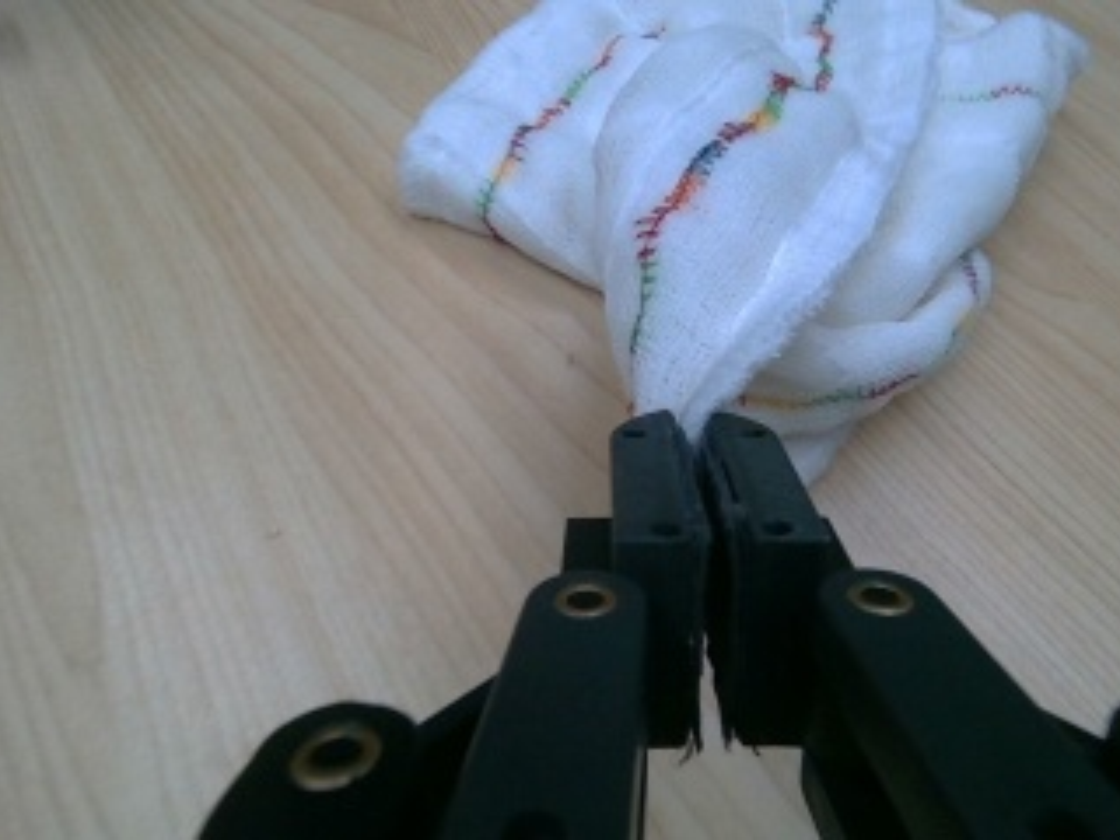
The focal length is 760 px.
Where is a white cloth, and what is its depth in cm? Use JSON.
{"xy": [761, 194], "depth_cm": 13.3}
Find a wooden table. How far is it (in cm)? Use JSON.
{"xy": [148, 435], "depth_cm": 16.5}
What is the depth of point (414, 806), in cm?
5.5
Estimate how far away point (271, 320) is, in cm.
18.2
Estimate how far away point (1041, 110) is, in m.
0.186
